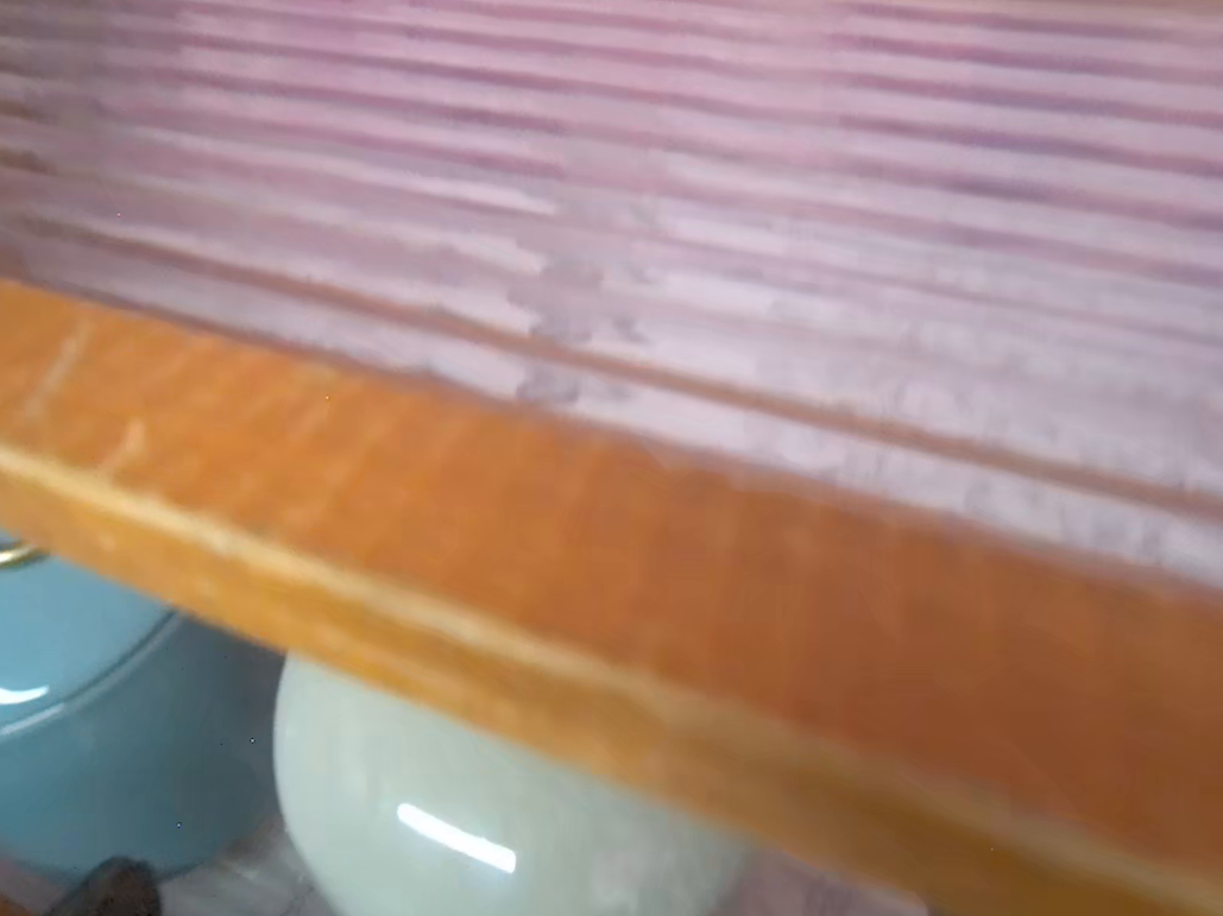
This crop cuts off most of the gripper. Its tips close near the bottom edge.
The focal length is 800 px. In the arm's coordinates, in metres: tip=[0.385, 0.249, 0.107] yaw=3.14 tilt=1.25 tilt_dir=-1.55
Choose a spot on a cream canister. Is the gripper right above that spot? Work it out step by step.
Cream canister: pixel (498, 847)
Spot straight below the gripper: (539, 905)
Gap right in the picture ≈ -0.005 m
Gap up in the picture ≈ 0.006 m
Picture right, in the arm's axes = (cos(yaw), sin(yaw)) = (cos(3.14), sin(3.14)) = (-1.000, 0.002)
Picture up, in the arm's axes = (-sin(yaw), cos(yaw)) = (-0.002, -1.000)
Move = gap right · picture right + gap up · picture up = -0.005 · (-1.000, 0.002) + 0.006 · (-0.002, -1.000) = (0.005, -0.006) m
Target = tip + move = (0.385, 0.249) + (0.005, -0.006) = (0.390, 0.243) m
Distance to move = √(0.005² + (-0.006)²) = 0.008 m
Lined up (within 0.02 m)? 0.008 < 0.02, so yes
